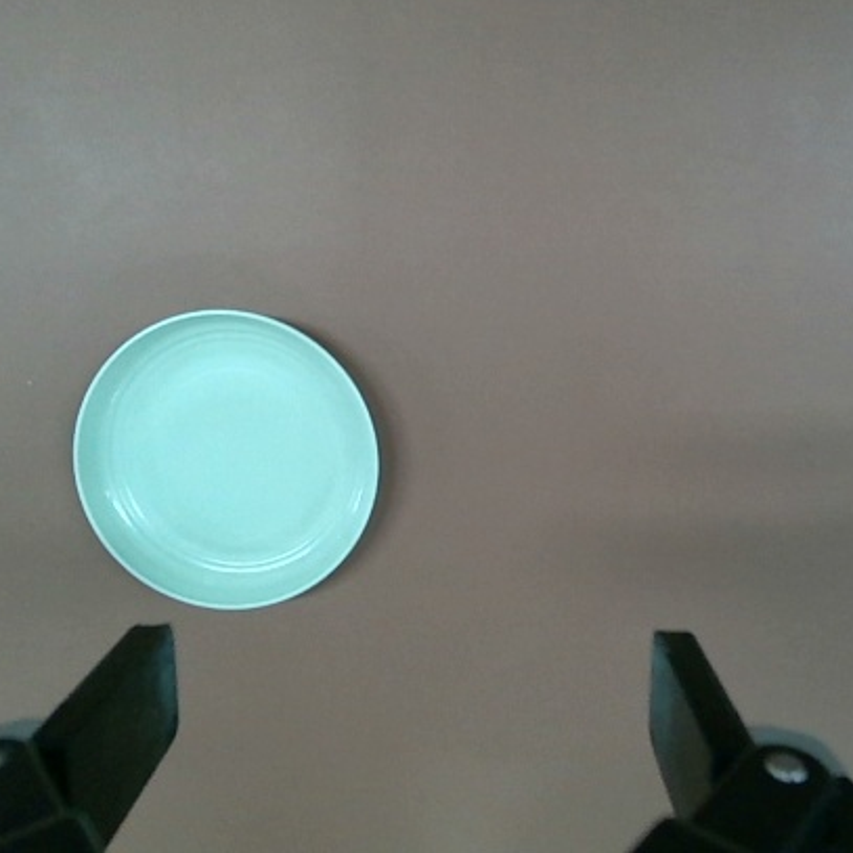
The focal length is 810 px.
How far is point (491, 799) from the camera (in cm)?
57.5
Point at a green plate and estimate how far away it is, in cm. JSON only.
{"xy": [225, 439], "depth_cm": 54.4}
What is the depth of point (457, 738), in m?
0.57
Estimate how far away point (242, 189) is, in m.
0.53
